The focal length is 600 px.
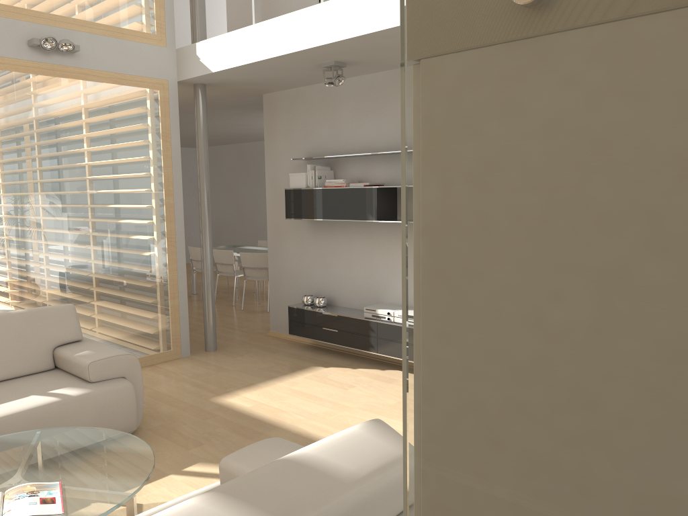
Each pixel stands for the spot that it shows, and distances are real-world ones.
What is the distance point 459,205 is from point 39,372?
4363 millimetres

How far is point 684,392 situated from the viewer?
29cm

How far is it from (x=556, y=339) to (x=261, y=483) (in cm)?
145

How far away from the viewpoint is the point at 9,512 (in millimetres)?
2317

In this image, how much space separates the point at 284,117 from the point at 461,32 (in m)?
6.20

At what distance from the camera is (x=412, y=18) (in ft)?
1.22

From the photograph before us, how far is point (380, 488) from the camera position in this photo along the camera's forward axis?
177 centimetres

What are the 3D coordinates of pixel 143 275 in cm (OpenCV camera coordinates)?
(-188, 16, 559)

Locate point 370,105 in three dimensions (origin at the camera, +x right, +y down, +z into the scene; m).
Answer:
(0.25, -1.42, 5.55)

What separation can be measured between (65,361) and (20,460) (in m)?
1.24

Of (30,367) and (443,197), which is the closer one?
(443,197)

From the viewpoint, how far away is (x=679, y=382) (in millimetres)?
288

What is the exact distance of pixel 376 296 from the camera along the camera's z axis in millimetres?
5721

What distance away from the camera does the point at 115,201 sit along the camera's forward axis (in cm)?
535

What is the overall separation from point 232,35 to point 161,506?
401 centimetres

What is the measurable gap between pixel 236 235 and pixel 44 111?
8.49 m

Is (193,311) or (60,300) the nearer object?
(60,300)

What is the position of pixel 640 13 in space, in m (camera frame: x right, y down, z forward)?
(0.14, -0.12, 0.28)

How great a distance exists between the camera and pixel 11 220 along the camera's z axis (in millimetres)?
4723

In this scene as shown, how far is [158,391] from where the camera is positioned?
494 centimetres

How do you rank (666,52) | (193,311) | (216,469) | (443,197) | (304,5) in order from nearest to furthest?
(666,52)
(443,197)
(216,469)
(304,5)
(193,311)

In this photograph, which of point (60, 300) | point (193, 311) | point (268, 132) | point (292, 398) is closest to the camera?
point (292, 398)
